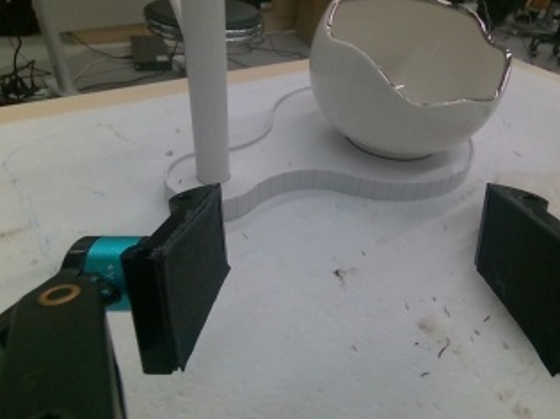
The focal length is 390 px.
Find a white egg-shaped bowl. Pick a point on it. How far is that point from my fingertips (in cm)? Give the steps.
Where the fingertips would meet: at (353, 227), depth ≈ 11.2 cm
White egg-shaped bowl: at (411, 68), depth ≈ 31.9 cm
Ahead = object depth - fingertip depth = 31.9 - 11.2 = 20.7 cm
Right of the fingertips ≈ 6.8 cm
Down from the fingertips ≈ -12.0 cm
Distance = √(ahead² + right² + down²) = √(20.7² + 6.8² + (-12.0)²) = 24.9 cm
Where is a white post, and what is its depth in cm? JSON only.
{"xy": [203, 20], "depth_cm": 17.9}
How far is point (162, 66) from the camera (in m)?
1.920
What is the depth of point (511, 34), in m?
3.298
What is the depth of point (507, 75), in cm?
25.2
